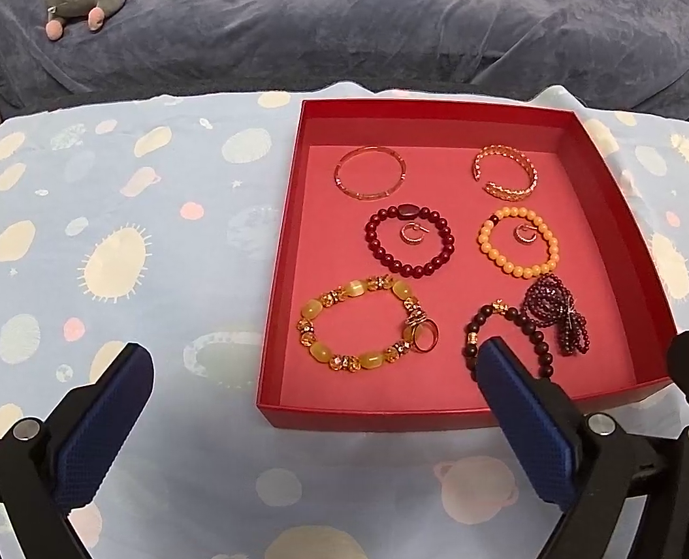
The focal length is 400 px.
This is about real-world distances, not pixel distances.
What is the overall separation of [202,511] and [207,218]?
0.209 m

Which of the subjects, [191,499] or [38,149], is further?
[38,149]

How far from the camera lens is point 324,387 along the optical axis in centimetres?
22.6

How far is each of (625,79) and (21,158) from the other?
1.173m

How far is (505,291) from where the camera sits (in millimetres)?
258

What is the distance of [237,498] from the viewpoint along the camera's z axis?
0.191 metres

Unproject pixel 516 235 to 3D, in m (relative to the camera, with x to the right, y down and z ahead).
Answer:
(0.129, -0.029, 0.281)

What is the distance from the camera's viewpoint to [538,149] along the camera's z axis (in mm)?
327

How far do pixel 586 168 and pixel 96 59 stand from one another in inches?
38.71

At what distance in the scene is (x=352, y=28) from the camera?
691mm

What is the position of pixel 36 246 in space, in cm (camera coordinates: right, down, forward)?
(-27.0, -2.0, 27.9)

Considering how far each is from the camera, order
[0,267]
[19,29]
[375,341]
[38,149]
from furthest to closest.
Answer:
[19,29], [38,149], [0,267], [375,341]

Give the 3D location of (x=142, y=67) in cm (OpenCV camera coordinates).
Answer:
(-45.3, -46.8, 72.7)

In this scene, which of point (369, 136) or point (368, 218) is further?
point (369, 136)

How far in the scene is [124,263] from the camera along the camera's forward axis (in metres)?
0.270

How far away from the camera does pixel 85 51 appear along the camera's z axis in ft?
2.269

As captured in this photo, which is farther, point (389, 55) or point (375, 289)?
point (389, 55)

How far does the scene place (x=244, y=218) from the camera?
0.294 m

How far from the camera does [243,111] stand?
1.219 ft

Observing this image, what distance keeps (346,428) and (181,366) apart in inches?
4.24

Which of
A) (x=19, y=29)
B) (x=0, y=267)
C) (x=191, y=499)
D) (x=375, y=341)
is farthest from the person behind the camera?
(x=19, y=29)

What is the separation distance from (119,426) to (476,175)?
306mm

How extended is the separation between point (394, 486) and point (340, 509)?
3.1 centimetres
